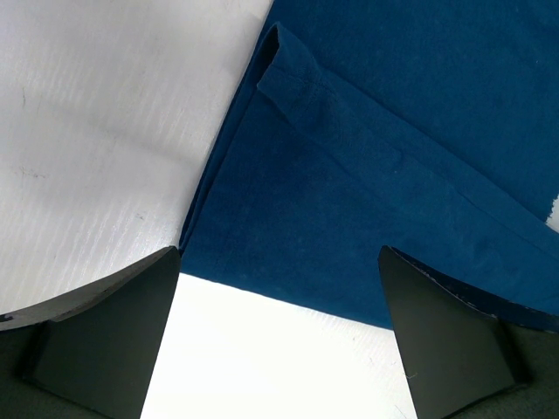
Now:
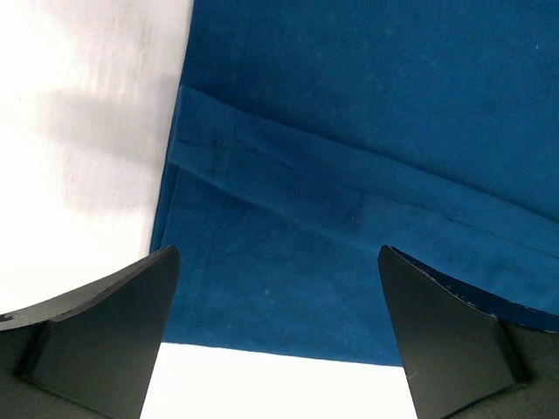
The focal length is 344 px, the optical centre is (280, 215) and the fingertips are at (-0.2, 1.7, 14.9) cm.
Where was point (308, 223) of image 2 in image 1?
[361, 169]
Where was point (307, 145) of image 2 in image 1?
[362, 103]
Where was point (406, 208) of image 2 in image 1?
[432, 174]
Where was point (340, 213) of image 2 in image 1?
[386, 165]
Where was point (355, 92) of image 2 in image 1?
[402, 67]
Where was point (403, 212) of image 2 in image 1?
[430, 177]
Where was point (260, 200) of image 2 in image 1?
[325, 141]
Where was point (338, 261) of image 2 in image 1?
[362, 219]
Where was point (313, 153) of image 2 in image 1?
[366, 111]
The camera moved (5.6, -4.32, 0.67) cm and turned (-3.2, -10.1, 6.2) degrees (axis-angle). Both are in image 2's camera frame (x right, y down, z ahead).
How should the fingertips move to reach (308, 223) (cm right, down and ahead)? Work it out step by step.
In image 1: (361, 169)
Lens distortion: small
Corrected for the turn = (361, 169) rotated by (3.2, 10.1, -6.2) degrees = (423, 133)
Shift in x = 423 - 308 = 115 px
Pixels from centre = 423 - 280 = 143 px
Depth = (focal length * move right - pixels from centre * move ahead) / shift = (344 * 5.6 - 143 * 0.67) / 115 = (1926.4 - 95.81) / 115 = 1830.59 / 115 = 15.9 cm
Right of the camera = (x - centre x) * depth / focal length = (308 - 280) * 15.9 / 344 = 1.3 cm
Down from the camera = (y - centre y) * depth / focal length = (223 - 215) * 15.9 / 344 = 0.4 cm
Offset = (right, down, depth) - fingertips = (1.3, 0.4, 15.9) - (-0.2, 1.7, 14.9) = (1.5, -1.3, 1.0) cm
Is that point where the fingertips would close? no
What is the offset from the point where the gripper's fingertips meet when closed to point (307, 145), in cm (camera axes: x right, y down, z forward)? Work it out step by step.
In image 1: (362, 103)
Lens distortion: small
Corrected for the turn = (362, 103) rotated by (3.2, 10.1, -6.2) degrees = (417, 62)
Shift in x = 417 - 307 = 110 px
Pixels from centre = 417 - 280 = 137 px
Depth = (focal length * move right - pixels from centre * move ahead) / shift = (344 * 5.6 - 137 * 0.67) / 110 = (1926.4 - 91.79) / 110 = 1834.61 / 110 = 16.7 cm
Right of the camera = (x - centre x) * depth / focal length = (307 - 280) * 16.7 / 344 = 1.3 cm
Down from the camera = (y - centre y) * depth / focal length = (145 - 215) * 16.7 / 344 = -3.4 cm
Offset = (right, down, depth) - fingertips = (1.3, -3.4, 16.7) - (-0.2, 1.7, 14.9) = (1.5, -5.1, 1.8) cm
Is that point where the fingertips would close? no
